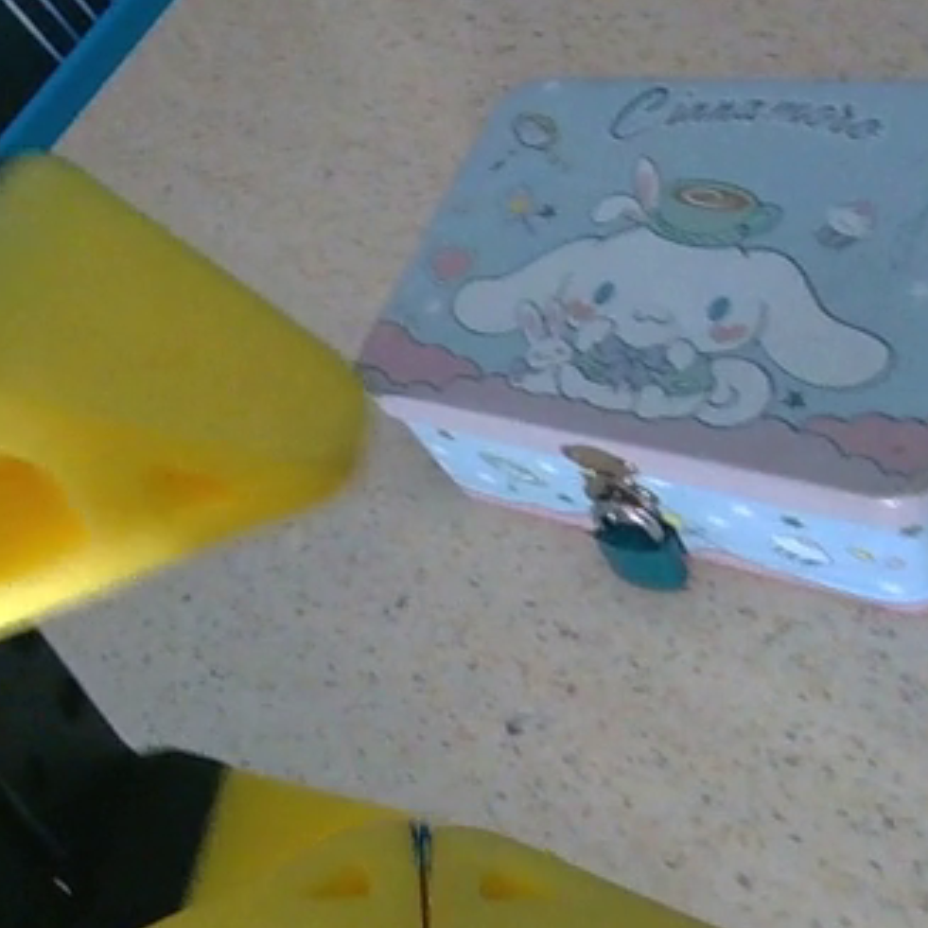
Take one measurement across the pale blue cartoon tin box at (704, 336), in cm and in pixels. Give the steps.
Actual size ≈ 15.0 cm
Edges: (683, 579), (726, 84)
Apparent size = sqrt((726 - 683)^2 + (579 - 84)^2) = 497 px
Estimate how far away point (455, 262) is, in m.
0.35
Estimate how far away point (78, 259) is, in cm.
9.0
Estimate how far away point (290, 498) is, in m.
0.09
